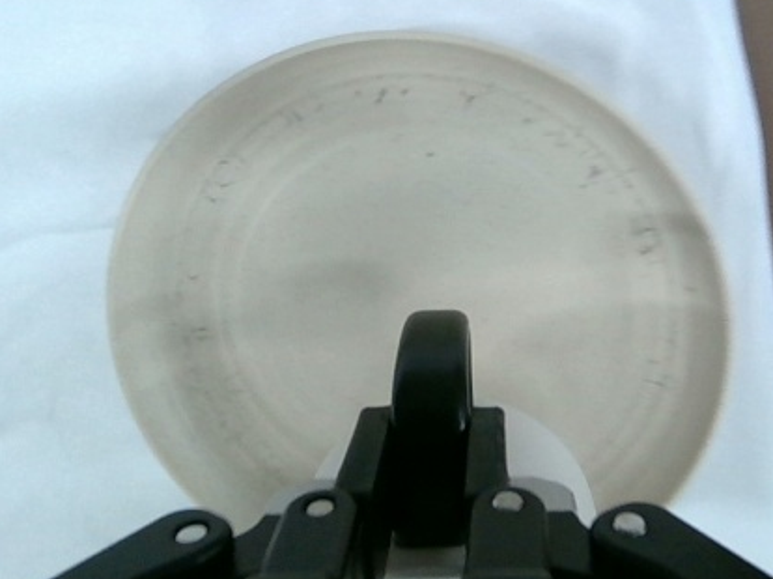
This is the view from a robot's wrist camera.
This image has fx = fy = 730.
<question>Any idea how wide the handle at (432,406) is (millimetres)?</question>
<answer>16 millimetres</answer>
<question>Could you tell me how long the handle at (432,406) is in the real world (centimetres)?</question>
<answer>5.5 centimetres</answer>
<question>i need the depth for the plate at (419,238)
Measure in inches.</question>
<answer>10.7 inches</answer>
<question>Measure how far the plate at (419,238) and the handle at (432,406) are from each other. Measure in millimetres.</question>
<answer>121 millimetres</answer>
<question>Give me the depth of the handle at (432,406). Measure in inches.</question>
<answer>6.0 inches</answer>
